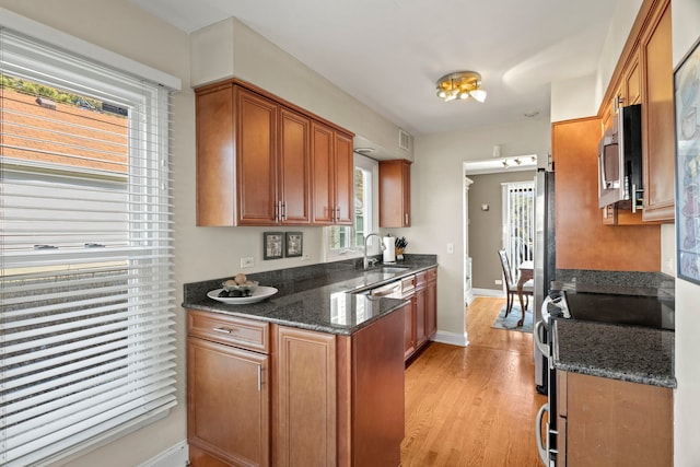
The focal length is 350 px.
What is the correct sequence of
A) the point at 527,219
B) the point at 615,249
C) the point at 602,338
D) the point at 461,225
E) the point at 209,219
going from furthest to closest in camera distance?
the point at 527,219 → the point at 461,225 → the point at 615,249 → the point at 209,219 → the point at 602,338

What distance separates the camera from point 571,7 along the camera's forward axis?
193cm

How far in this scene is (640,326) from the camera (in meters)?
1.61

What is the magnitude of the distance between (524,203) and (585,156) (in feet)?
13.7

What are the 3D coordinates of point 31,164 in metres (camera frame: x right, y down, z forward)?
(-1.39, -0.30, 1.52)

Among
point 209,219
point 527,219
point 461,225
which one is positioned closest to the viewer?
point 209,219

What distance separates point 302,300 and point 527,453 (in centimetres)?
170

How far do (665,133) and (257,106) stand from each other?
6.60 ft

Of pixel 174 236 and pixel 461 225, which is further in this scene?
pixel 461 225

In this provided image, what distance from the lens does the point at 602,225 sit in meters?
2.62

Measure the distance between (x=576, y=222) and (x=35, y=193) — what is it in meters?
3.36

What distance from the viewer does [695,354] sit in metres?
0.91

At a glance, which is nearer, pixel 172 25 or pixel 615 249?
pixel 172 25

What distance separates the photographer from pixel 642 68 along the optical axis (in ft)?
4.78

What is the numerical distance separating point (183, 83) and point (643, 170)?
2390 mm

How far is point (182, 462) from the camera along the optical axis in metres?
2.05

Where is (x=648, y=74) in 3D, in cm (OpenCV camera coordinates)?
(120, -64, 140)

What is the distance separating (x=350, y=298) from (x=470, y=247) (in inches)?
215

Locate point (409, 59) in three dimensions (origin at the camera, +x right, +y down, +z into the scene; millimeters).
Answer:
(434, -1265, 2533)

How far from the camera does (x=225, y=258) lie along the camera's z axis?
2.38 meters

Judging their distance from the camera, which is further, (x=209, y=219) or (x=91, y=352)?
(x=209, y=219)

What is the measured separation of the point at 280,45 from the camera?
232cm

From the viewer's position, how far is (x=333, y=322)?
5.45ft
